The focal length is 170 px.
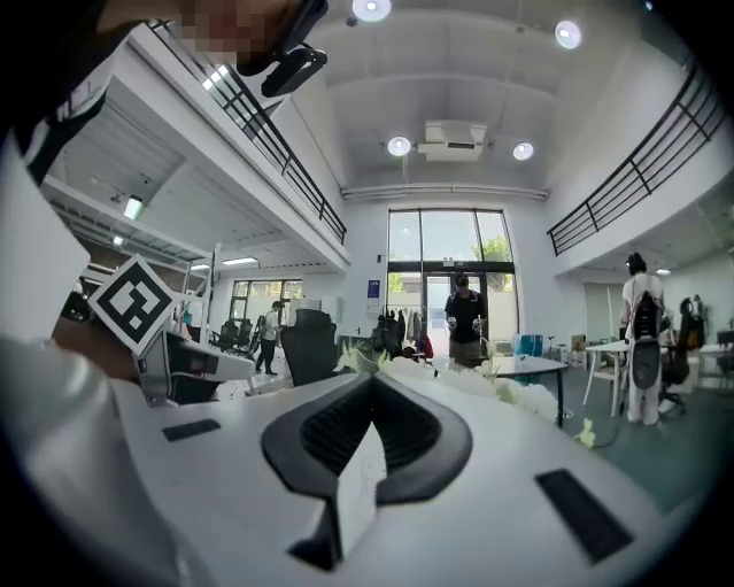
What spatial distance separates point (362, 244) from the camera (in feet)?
14.864

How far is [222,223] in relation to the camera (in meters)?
2.441

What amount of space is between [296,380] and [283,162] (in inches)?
120.05

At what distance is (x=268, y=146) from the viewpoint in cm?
184.5

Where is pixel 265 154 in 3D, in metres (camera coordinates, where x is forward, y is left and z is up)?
(1.916, 1.487, 2.015)

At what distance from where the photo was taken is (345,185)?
179.83 inches

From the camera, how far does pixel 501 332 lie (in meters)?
3.540

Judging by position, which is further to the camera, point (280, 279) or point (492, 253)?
point (280, 279)

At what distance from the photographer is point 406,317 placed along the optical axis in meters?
3.965

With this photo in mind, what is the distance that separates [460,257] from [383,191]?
271.5 cm

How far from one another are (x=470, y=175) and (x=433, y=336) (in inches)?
178.38

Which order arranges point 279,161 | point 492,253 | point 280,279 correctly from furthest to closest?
point 280,279, point 492,253, point 279,161

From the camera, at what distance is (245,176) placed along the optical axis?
1.370 meters

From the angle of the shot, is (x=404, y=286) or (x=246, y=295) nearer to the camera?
(x=404, y=286)

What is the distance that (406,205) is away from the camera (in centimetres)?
452.4

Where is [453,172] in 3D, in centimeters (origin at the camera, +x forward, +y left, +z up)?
(396.5, -240.2, 338.7)

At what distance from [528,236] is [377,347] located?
490.9 cm

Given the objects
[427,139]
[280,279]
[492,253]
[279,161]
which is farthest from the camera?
[280,279]

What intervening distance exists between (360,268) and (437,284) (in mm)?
1989

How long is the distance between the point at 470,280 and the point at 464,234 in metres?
1.290

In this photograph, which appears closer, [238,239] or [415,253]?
[238,239]

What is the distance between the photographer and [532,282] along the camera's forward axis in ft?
10.804

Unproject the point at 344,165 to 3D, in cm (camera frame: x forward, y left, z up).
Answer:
(417.8, 65.9, 355.5)
